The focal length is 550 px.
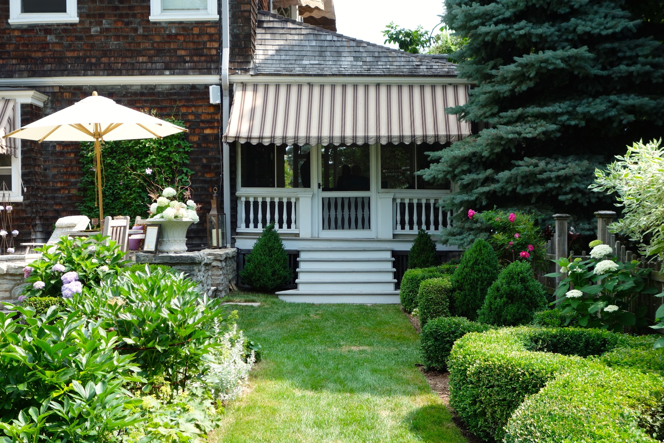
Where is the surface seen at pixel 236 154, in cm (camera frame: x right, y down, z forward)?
(-195, -137, 1127)

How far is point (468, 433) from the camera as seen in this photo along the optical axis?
165 inches

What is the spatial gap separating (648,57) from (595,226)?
2568mm

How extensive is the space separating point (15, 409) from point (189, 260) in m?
5.66

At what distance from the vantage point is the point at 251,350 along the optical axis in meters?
5.89

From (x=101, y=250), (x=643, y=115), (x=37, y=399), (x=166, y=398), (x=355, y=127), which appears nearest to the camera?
(x=37, y=399)

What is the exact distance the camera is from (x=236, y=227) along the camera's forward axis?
1115cm

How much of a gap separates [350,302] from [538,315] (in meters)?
4.94

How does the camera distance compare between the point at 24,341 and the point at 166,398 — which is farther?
the point at 166,398

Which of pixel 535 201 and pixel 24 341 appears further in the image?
pixel 535 201

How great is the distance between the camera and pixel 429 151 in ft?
36.6

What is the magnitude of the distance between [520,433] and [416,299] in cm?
535

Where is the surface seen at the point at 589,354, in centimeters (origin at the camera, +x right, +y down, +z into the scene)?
(201, 104, 431)

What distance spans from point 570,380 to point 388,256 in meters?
7.40

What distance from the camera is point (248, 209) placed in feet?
38.2

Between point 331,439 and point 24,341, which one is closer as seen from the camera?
point 24,341

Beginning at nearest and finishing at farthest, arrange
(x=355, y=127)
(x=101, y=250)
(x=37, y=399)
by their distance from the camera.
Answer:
(x=37, y=399), (x=101, y=250), (x=355, y=127)

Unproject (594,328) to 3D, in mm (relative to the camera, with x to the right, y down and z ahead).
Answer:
(2231, 906, 4680)

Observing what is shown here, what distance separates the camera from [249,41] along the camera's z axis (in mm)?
10914

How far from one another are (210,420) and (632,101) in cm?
701

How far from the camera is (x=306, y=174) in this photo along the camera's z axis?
1147cm

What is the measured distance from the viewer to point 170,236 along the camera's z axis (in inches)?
348

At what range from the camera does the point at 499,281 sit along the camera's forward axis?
18.3ft
